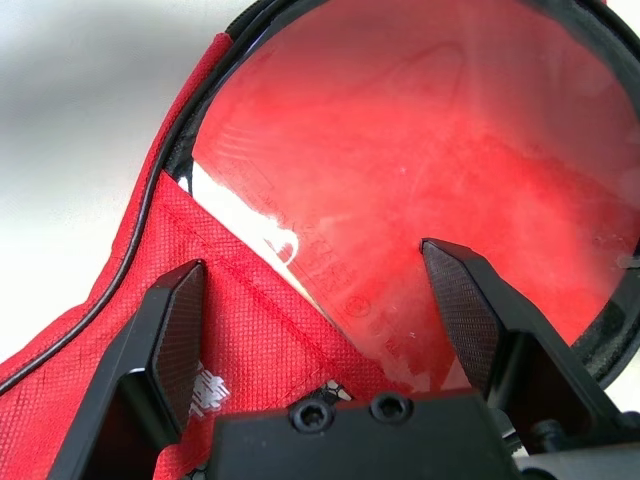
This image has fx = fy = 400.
Operator: Which lies at a shorter distance from the camera: the surface at (103, 99) or the surface at (389, 406)?
Robot: surface at (389, 406)
Operator: camera to the surface at (20, 297) distance pls
Answer in inches.
Robot: 5.3
Operator: Where in the image can you see the case?
Robot: (251, 341)
